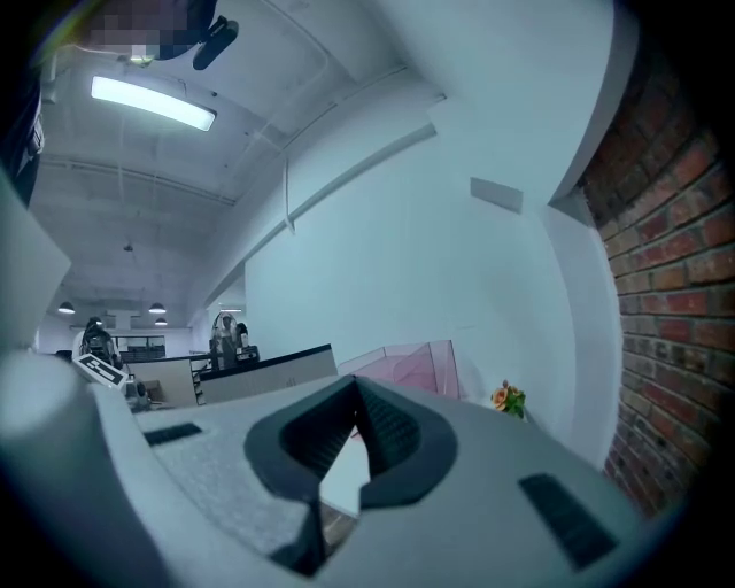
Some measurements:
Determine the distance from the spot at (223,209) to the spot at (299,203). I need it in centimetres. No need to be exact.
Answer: 222
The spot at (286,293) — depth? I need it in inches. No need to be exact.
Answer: 52
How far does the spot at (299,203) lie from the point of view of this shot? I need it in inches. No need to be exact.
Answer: 48
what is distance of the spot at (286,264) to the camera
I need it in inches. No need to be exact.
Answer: 53
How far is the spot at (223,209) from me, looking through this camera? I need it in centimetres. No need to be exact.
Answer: 227
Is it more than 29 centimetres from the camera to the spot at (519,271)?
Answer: Yes
